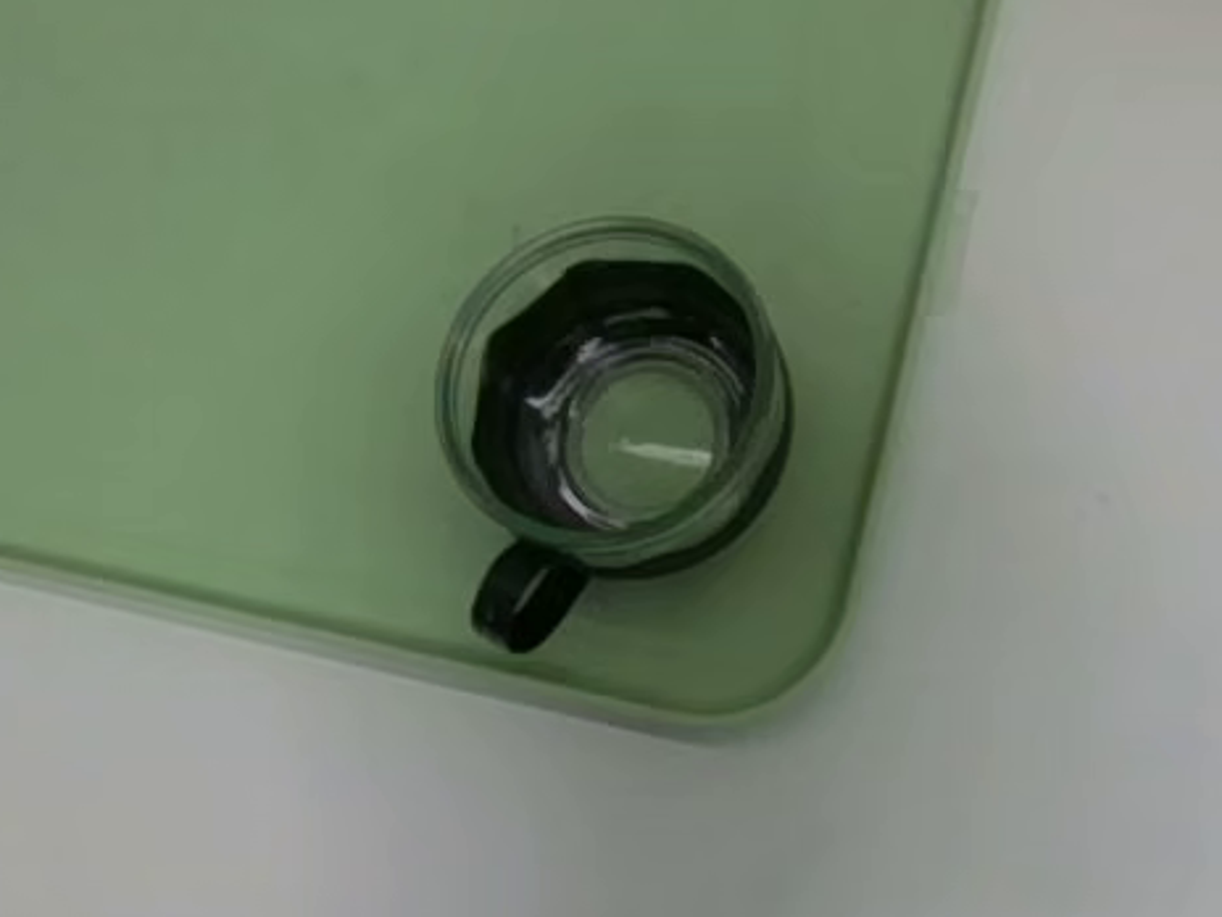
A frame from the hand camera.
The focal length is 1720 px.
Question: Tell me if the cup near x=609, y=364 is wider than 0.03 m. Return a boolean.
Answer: true

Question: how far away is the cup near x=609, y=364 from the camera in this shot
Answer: It's 16.5 in away.

